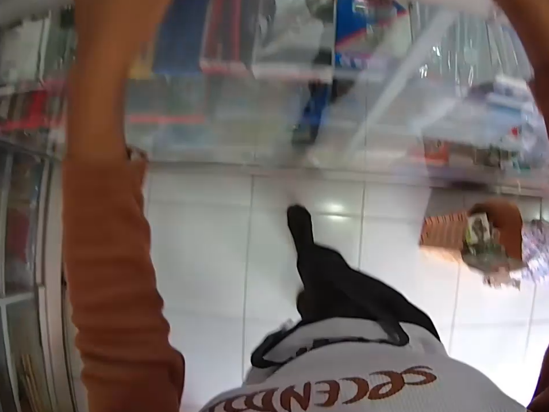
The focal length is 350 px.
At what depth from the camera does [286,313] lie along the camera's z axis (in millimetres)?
1230

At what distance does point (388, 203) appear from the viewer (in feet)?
4.34

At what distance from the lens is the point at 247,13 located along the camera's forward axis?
1.306 feet

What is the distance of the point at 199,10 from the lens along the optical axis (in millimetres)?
390

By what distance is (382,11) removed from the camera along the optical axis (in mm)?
390

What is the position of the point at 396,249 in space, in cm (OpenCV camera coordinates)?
(44.3, 15.8, 123.1)

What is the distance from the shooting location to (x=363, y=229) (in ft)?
4.23

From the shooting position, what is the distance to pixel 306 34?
0.39 m

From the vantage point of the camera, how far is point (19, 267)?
3.503 feet

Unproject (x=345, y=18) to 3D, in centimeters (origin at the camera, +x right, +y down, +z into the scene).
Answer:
(8.1, -23.5, 39.1)

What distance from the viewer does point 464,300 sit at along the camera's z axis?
1193mm

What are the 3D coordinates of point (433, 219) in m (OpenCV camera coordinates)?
(0.569, 0.047, 1.185)
